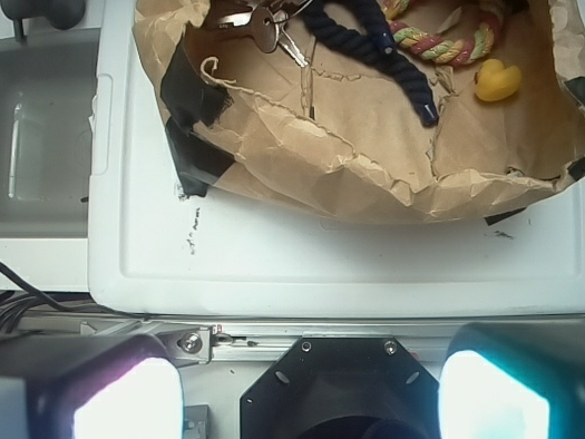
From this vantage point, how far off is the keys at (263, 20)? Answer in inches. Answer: It's about 11.2 in away.
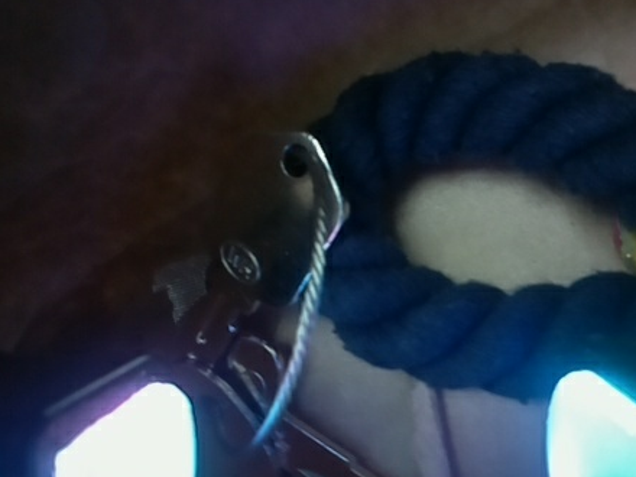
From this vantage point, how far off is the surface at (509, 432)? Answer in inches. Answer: It's about 3.0 in away.
